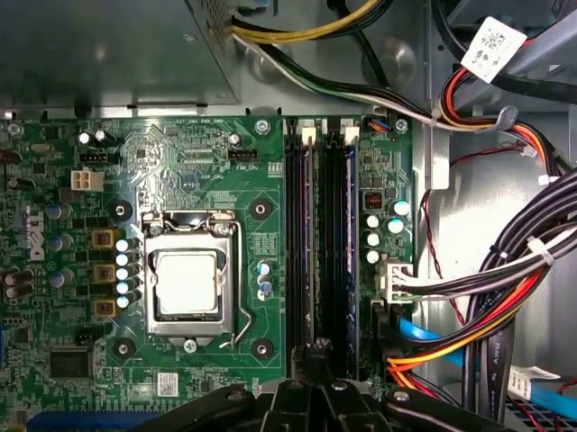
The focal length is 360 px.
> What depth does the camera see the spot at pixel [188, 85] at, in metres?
0.168
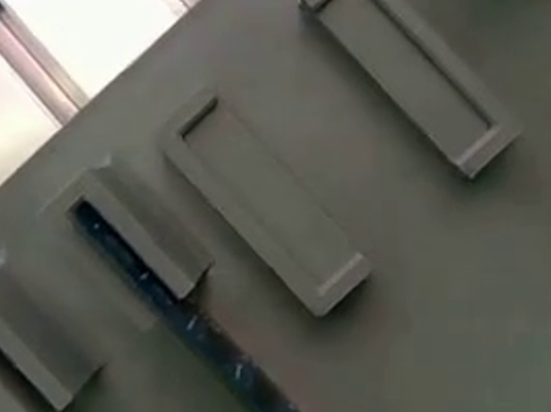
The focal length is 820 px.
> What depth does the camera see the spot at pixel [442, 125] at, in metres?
0.191
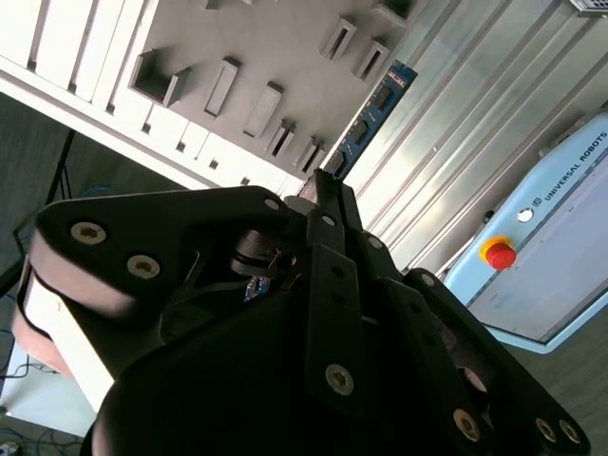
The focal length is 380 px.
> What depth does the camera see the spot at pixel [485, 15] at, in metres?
0.345
